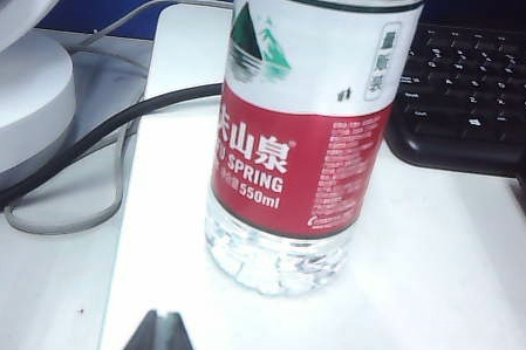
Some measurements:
Give the lateral move that would center the gripper on the separate black keyboard located at (484, 96). I need it in cm. Round it.
The lateral shift required before the jaws line up with the separate black keyboard located at (484, 96) is 17 centimetres to the right.
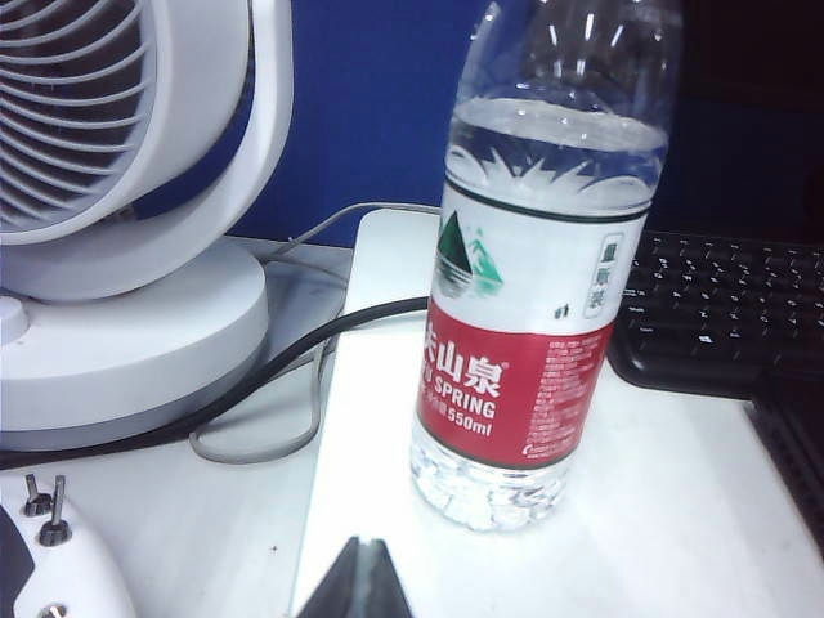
Give the lateral move that would center the gripper on the separate black keyboard located at (725, 282). I need it in cm. Round it.
The lateral shift required before the jaws line up with the separate black keyboard located at (725, 282) is 19 centimetres to the right.
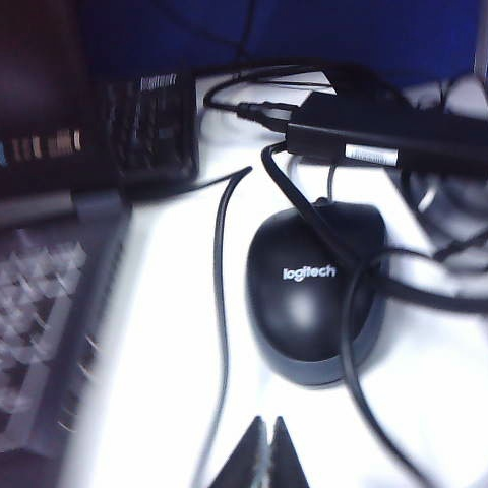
Give the lateral move that would center the gripper on the laptop. I need it in cm. Round it.
The lateral shift required before the jaws line up with the laptop is 12 centimetres to the left.
